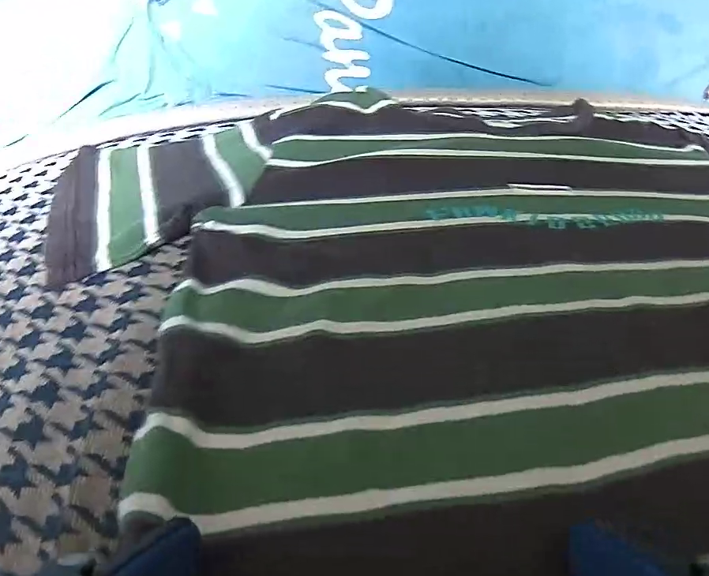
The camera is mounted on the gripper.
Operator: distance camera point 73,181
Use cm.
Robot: About 37.1cm.
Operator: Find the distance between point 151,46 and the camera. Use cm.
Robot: About 48.1cm.
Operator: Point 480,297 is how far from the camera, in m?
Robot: About 0.240m.
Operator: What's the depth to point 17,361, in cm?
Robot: About 22.9cm.
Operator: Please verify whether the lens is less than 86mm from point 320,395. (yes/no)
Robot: No.
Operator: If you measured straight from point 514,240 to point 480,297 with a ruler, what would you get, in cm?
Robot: About 5.9cm.
